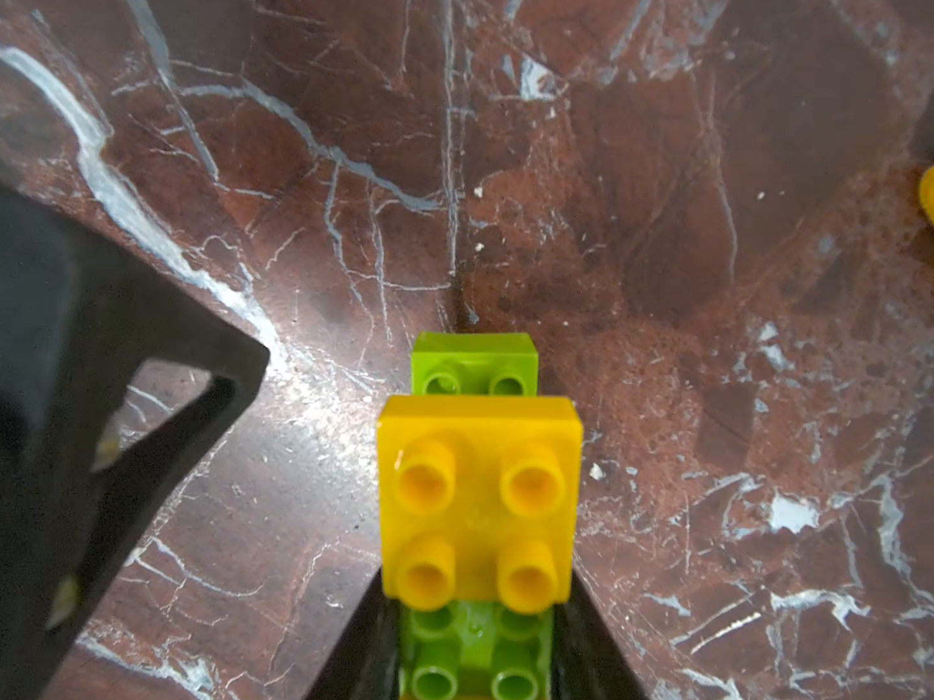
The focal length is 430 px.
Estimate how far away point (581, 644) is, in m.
0.070
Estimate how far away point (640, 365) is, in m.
0.149
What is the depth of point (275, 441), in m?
0.154
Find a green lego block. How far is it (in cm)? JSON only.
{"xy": [462, 363], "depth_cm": 10.6}
